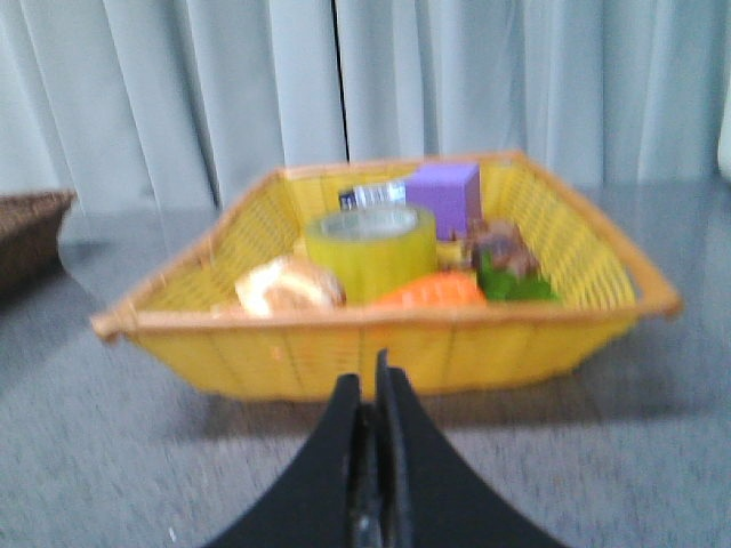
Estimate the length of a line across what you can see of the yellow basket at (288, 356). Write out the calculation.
Physical size ≈ 28.9 cm
Opposite edges: (125, 297), (648, 259)
Apparent size = sqrt((648 - 125)^2 + (297 - 259)^2) = 524 px
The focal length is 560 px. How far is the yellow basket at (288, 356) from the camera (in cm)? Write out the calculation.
Distance = focal length * physical size / apparent size = 560 * 28.9 / 524 = 30.9 cm
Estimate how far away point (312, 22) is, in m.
0.70
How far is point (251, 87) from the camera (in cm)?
75.2
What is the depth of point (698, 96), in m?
0.69
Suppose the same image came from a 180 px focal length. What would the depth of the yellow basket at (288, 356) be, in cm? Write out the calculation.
Distance = focal length * physical size / apparent size = 180 * 28.9 / 524 = 9.9 cm
